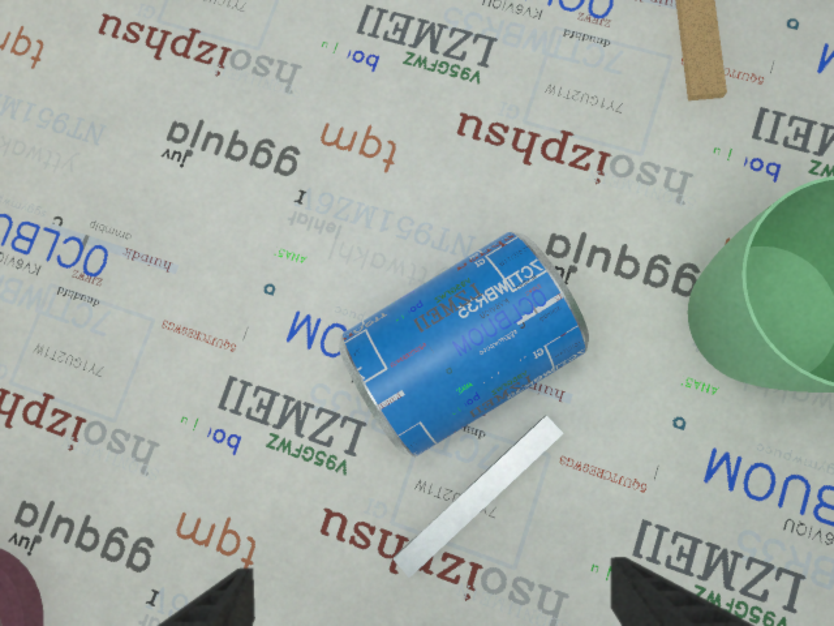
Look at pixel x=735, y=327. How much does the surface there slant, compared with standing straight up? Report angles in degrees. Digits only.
1
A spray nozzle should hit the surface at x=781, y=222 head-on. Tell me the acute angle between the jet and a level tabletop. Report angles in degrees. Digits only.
4
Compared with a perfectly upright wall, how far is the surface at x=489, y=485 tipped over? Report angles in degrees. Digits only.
90
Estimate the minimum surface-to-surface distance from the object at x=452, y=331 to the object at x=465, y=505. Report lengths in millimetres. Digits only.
23
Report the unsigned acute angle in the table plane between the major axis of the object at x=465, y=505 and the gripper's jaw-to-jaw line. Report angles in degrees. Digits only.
41
